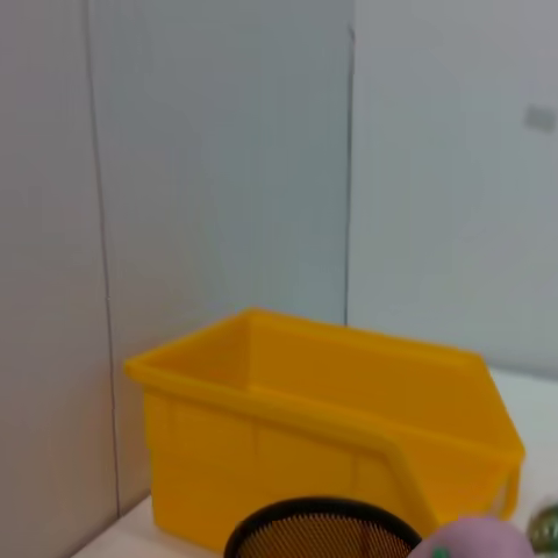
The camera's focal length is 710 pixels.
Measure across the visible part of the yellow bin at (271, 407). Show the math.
Physical size ~ 22.9 cm
Edges: (148, 437), (505, 410)
Apparent size = sqrt((505 - 148)**2 + (437 - 410)**2) = 358 px
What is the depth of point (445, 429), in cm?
47.8
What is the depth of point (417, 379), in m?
0.48
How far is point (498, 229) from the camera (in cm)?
74.5
